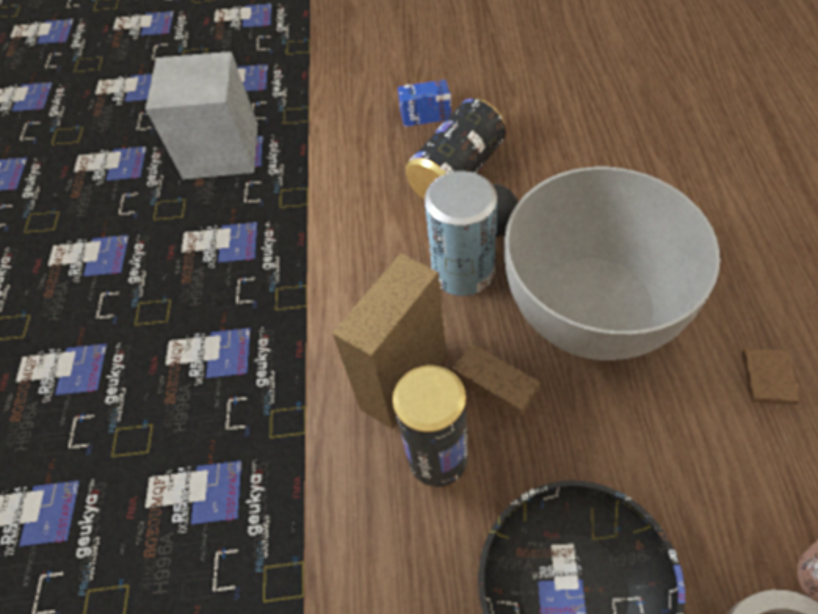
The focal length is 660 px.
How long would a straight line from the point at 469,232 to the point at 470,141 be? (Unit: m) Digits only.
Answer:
0.176
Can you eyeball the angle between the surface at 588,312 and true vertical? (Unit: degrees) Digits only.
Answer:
90
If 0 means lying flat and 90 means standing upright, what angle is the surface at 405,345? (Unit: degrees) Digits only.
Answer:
90
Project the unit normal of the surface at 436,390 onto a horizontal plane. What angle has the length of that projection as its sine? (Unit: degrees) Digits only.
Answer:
0
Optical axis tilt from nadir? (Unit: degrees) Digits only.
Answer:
34
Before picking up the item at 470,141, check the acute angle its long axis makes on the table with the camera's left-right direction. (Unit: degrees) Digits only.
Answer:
56
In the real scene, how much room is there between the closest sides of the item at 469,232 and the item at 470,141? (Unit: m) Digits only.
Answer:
0.050
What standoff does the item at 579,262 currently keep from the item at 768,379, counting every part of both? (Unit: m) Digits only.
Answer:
0.074
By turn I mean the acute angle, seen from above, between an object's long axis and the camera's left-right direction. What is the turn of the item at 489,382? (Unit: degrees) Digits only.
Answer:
37
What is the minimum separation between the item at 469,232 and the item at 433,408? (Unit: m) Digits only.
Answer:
0.151
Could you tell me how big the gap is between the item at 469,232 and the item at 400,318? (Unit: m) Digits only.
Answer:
0.062
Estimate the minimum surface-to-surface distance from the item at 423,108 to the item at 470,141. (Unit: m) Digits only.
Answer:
0.029
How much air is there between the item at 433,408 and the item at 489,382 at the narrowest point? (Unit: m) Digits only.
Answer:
0.048
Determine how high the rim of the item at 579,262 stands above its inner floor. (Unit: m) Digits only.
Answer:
0.098
